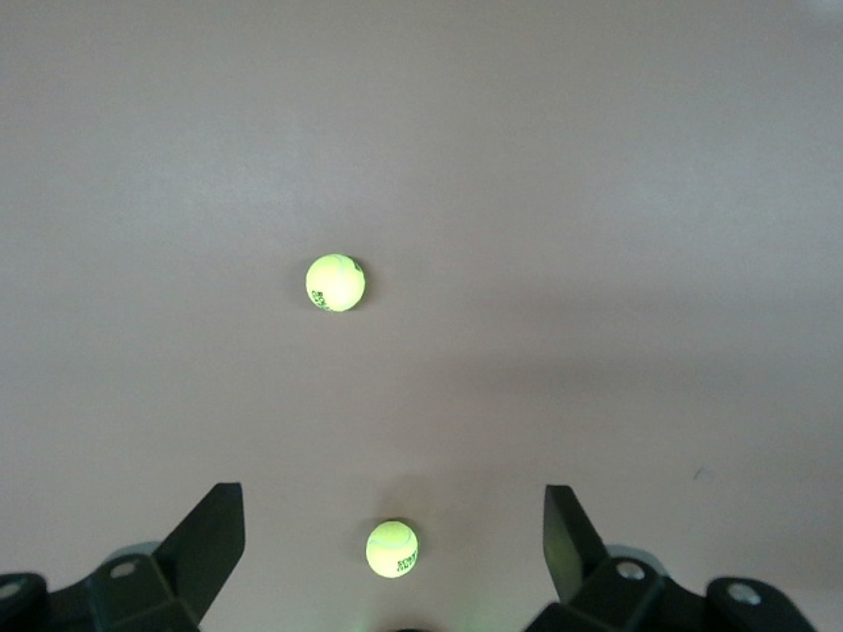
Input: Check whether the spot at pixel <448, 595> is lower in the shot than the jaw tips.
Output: yes
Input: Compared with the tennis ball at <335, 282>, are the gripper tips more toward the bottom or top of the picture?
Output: bottom
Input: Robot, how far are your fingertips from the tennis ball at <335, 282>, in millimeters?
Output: 439
